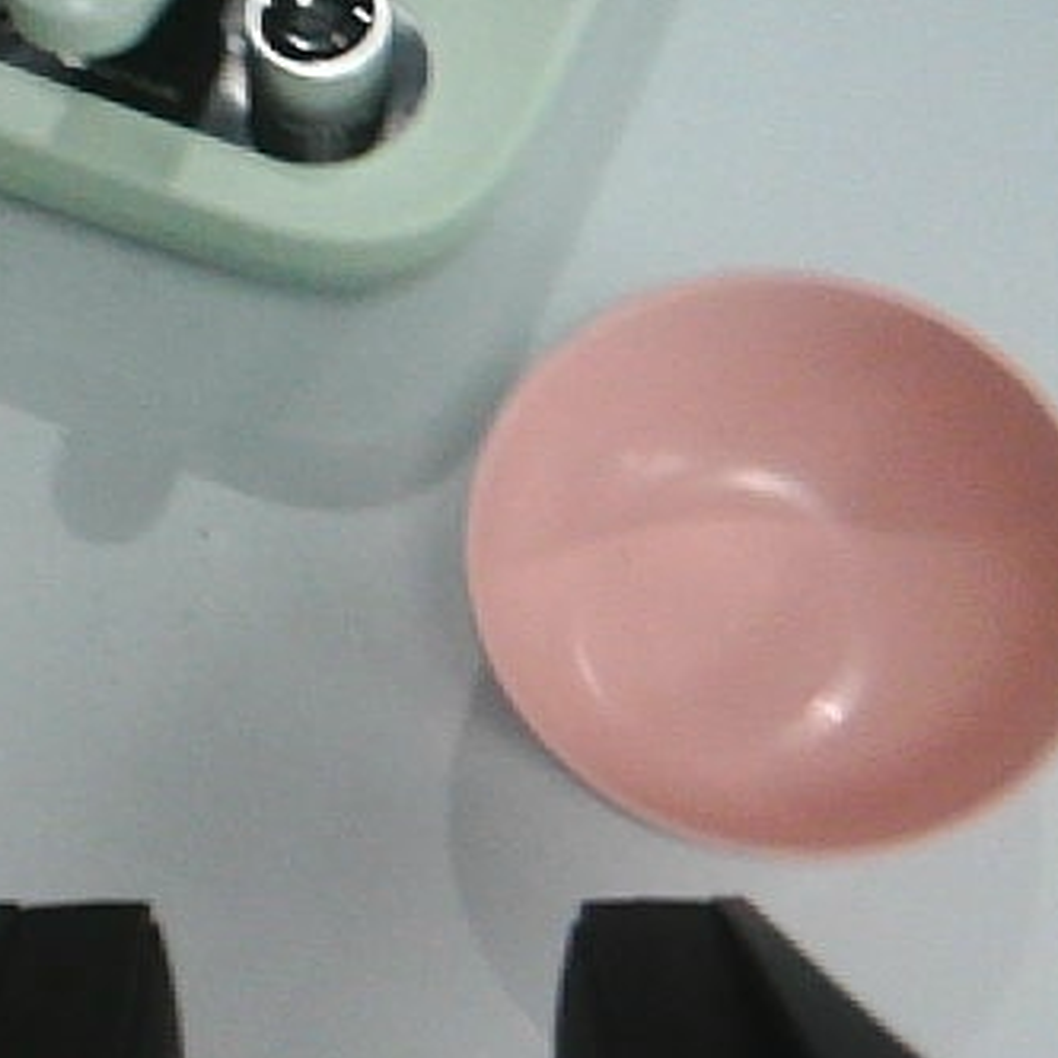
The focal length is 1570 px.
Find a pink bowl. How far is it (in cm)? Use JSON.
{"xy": [791, 556], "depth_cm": 37.5}
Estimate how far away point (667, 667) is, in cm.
36.8
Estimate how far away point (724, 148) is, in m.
0.430
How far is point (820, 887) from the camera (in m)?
0.363
